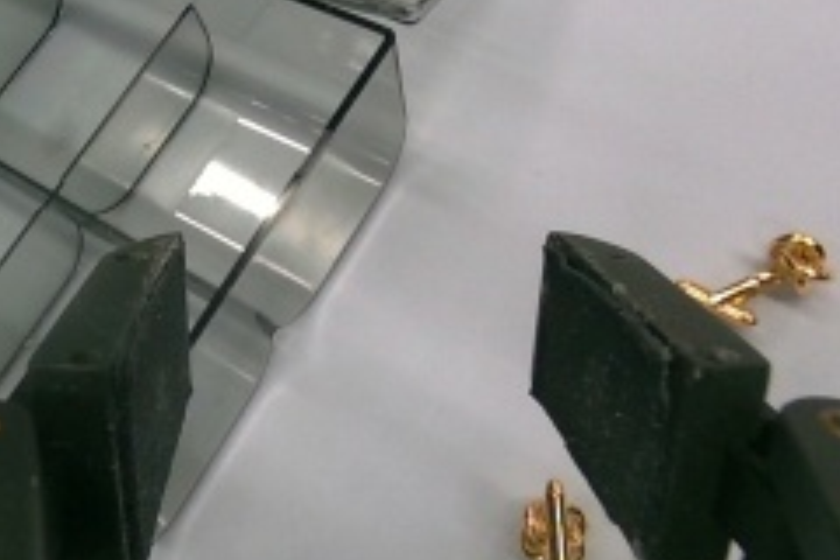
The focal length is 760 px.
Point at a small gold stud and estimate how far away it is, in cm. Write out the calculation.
Position in the image: (551, 519)
Opposite edges: (535, 558), (579, 508)
Apparent span = √((579 - 535)² + (558 - 508)²) = 67 px
Physical span ≈ 1.3 cm
Depth = focal length × physical span / apparent span = 760 × 1.3 / 67 = 14.7 cm
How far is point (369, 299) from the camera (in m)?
0.181
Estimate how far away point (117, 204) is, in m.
0.202
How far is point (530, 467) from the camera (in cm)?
16.0
